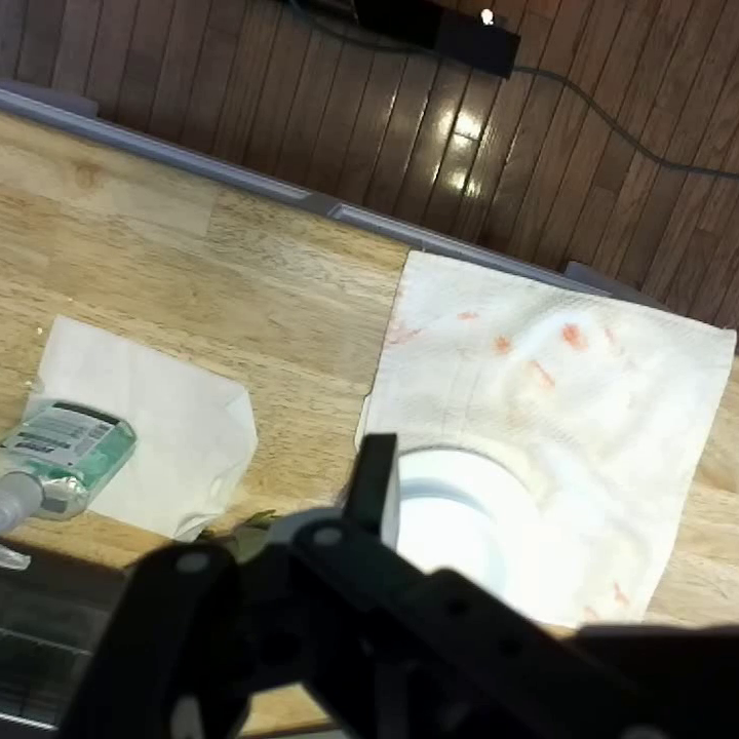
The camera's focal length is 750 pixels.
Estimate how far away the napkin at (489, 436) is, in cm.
61.0
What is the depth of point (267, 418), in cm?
58.5
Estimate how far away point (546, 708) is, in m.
0.074
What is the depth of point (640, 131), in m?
1.441
